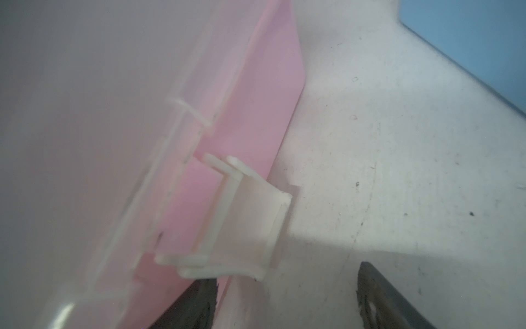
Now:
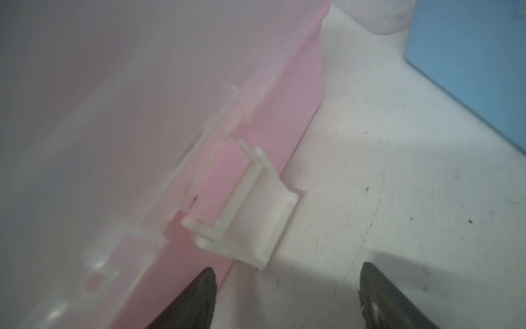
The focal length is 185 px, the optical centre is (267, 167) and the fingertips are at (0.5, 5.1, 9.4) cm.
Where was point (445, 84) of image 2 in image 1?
[444, 49]
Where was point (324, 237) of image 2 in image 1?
[313, 240]
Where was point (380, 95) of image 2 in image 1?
[371, 69]
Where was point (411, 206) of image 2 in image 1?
[405, 200]
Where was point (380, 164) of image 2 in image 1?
[372, 154]
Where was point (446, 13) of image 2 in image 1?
out of view
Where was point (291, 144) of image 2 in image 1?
[274, 141]
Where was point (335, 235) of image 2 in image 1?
[325, 237]
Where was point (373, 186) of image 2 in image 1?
[364, 181]
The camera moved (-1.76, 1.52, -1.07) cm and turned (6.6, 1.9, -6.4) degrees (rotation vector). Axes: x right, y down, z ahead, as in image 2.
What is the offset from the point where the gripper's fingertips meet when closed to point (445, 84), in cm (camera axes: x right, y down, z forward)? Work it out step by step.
In image 1: (444, 49)
Lens distortion: small, but non-square pixels can throw off triangulation
Estimated depth ≈ 13.7 cm
Right of the camera ≈ 13.3 cm
Down from the camera ≈ -5.8 cm
From the fingertips = (right, down, depth) - fingertips = (13.3, -5.8, 13.7) - (0.5, 5.1, 9.4) = (12.8, -10.9, 4.3) cm
Would the fingertips close on that exact spot? no
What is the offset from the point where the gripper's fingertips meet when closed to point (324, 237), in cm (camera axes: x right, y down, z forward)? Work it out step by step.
In image 1: (313, 240)
Lens distortion: small
Corrected for the turn = (313, 240) rotated by (-6.6, -1.9, 6.4) degrees = (299, 270)
Parallax in y = 270 - 237 = 33 px
Pixels from centre = 270 - 167 = 103 px
Depth = (focal length × move down - pixels from centre × move ahead) / parallax = (185 × 1.52 - 103 × (-1.07)) / 33 = (281.2 - (-110.21)) / 33 = 391.41 / 33 = 11.9 cm
Right of the camera ≈ 3.6 cm
Down from the camera ≈ 4.1 cm
From the fingertips = (right, down, depth) - fingertips = (3.6, 4.1, 11.9) - (0.5, 5.1, 9.4) = (3.1, -1.0, 2.5) cm
Would the fingertips close on that exact spot? no
